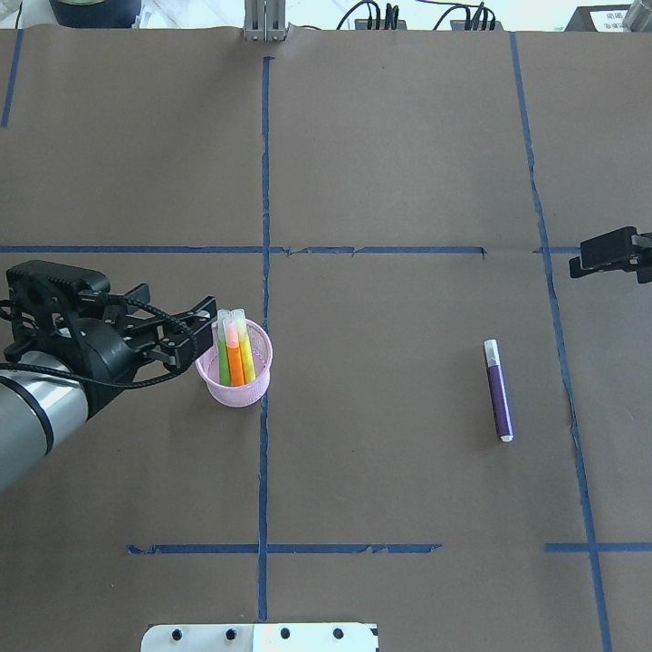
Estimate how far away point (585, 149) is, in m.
0.971
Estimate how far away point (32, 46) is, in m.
1.020
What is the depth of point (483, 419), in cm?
81.8
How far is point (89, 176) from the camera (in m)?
0.938
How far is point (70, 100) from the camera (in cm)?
98.5
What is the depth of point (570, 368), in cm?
84.0
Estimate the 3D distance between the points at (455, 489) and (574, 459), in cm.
15.6
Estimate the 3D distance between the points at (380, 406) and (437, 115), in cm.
47.5
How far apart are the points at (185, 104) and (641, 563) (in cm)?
88.6
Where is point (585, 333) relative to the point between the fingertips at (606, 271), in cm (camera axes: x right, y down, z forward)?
5.1, 7.1, 15.4
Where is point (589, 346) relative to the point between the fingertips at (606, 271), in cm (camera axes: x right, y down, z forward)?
5.4, 8.8, 14.9
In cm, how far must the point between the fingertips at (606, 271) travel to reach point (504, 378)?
19.3
